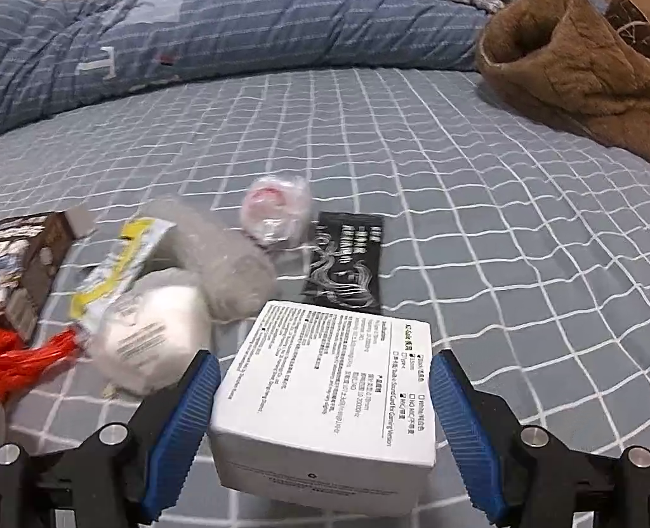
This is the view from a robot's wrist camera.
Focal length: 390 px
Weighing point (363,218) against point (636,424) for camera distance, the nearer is point (636,424).
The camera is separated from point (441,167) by 0.441 meters.
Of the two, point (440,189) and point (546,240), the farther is point (440,189).
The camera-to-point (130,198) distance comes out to 0.434 meters.
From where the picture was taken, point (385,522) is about 0.170 meters away.
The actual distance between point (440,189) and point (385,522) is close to 0.327 meters.
